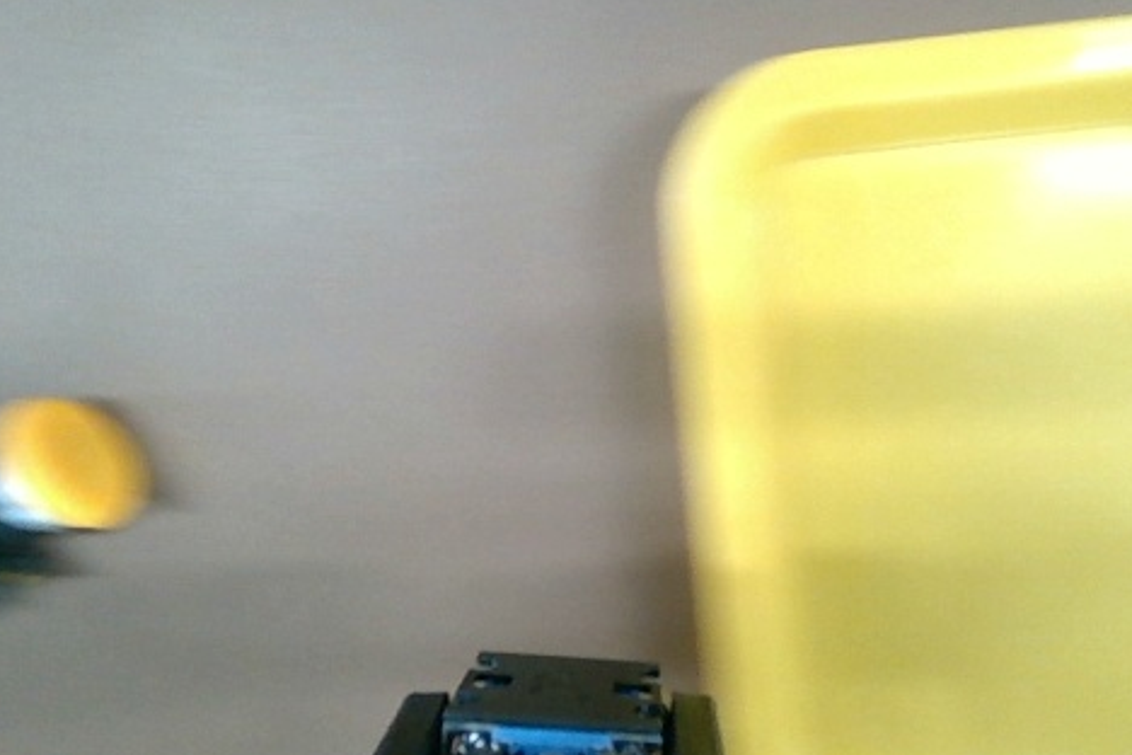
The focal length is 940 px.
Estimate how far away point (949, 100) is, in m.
0.239
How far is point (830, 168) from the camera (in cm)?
25.9
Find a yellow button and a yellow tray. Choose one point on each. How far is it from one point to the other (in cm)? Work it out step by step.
Yellow button: at (68, 463), depth ~ 24.3 cm
Yellow tray: at (1031, 296), depth ~ 26.5 cm
Difference in the image plane ~ 26.5 cm
Depth difference = 26.5 - 24.3 = 2.2 cm
Distance = sqrt(difference in the image plane**2 + depth difference**2) = sqrt(26.5**2 + 2.2**2) = 26.6 cm
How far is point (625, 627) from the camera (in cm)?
28.0
